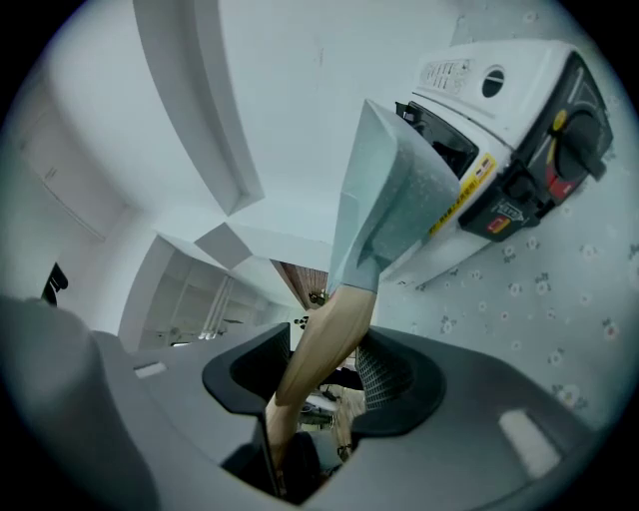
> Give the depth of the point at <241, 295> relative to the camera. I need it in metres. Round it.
3.94 m
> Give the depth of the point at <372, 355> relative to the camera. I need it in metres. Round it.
0.08 m
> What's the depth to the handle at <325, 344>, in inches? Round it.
3 in
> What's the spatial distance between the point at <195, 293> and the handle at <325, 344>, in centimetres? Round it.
351 cm
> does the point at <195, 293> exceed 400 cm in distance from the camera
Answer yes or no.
no
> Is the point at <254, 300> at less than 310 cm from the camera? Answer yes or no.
no
